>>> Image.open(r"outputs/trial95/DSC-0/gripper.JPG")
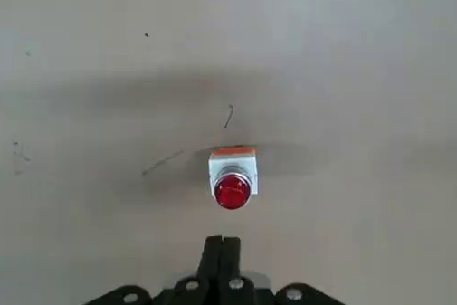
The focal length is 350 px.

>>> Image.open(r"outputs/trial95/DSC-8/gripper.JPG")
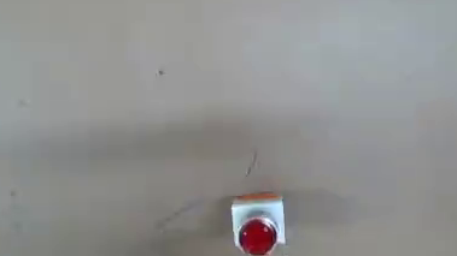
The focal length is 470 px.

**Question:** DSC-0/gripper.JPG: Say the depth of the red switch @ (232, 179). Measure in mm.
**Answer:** It's about 244 millimeters away.

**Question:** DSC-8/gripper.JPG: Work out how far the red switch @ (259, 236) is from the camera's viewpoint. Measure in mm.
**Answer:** Maybe 303 millimeters.

